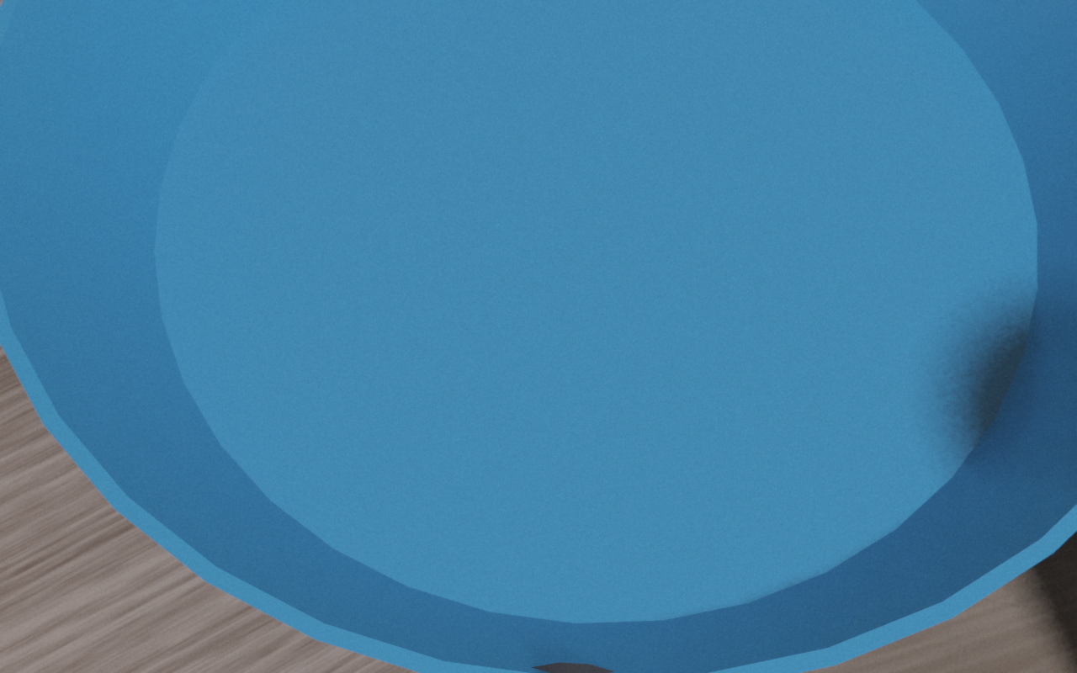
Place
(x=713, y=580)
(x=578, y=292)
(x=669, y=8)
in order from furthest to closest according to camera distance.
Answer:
(x=669, y=8), (x=578, y=292), (x=713, y=580)

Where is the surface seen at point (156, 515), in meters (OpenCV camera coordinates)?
(-0.063, 0.030, 0.280)

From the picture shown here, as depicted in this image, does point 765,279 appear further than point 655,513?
Yes

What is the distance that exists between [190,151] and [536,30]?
0.269 ft

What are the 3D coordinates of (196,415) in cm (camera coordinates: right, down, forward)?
(-6.7, 1.6, 33.1)

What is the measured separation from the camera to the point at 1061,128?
35.4 centimetres

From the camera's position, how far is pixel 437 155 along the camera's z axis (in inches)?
14.34

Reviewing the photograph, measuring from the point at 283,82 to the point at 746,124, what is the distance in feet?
0.34

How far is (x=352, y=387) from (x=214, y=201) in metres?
0.06

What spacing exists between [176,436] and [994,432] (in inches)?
6.18

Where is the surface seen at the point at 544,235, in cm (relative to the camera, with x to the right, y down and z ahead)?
(0.1, -2.1, 35.4)

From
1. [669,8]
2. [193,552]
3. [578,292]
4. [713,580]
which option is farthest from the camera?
[669,8]

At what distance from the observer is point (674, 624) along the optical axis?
306 millimetres

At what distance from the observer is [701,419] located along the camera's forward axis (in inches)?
13.07

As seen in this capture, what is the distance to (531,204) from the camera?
0.36 metres

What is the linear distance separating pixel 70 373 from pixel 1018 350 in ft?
0.60

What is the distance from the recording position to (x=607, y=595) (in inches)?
12.37

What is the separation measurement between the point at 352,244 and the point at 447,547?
0.07m

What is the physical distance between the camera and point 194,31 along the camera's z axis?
37.2 cm

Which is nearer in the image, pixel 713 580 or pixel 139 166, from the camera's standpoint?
pixel 713 580

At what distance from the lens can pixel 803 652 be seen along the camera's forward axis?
0.873 feet

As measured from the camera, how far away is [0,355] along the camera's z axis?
13.65 inches
